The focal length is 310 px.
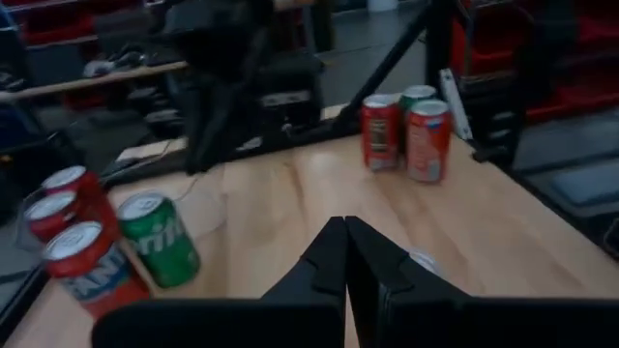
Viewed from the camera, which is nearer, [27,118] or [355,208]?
[355,208]

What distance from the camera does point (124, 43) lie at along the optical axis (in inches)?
103.88

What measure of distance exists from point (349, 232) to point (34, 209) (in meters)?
0.468

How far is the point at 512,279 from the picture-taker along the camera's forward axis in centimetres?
35.1

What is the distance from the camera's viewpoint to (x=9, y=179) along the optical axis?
2075mm

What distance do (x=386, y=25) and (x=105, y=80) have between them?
4.719 m

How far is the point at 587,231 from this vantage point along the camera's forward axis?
0.382 m

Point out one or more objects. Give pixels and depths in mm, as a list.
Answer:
- green can (159,237): 362 mm

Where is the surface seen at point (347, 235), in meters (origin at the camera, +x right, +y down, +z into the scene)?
(0.010, 0.016, 0.089)

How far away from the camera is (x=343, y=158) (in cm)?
62.1

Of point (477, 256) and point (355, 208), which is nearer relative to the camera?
point (477, 256)

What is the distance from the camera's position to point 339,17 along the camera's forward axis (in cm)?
604.5

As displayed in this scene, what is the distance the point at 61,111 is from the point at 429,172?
14.382 ft

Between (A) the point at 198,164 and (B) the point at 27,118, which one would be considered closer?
(A) the point at 198,164

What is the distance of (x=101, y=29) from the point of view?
2686mm

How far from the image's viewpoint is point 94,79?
2191 mm

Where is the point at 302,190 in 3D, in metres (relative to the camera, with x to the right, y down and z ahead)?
(-0.017, 0.024, 0.552)

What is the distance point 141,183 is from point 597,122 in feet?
9.356
